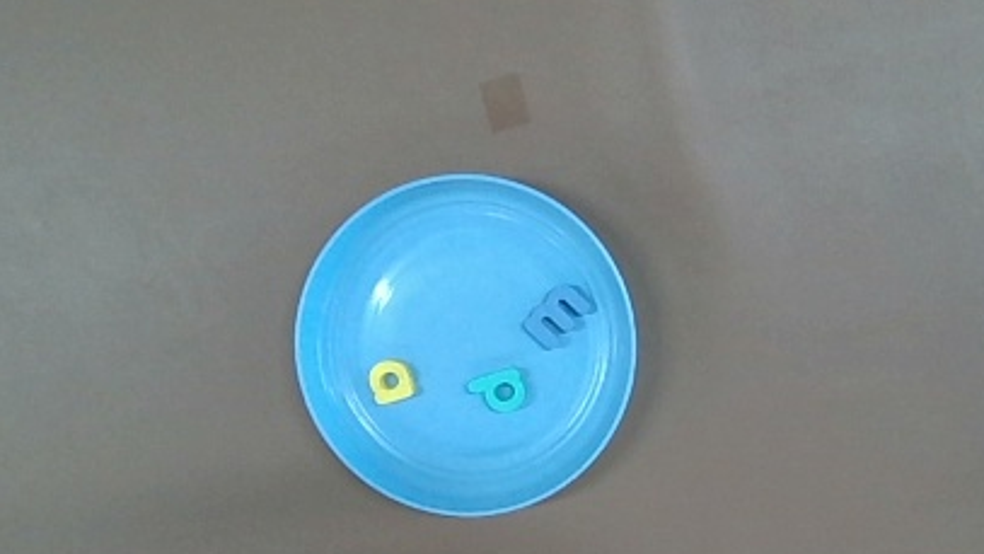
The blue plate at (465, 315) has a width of 20 centimeters.
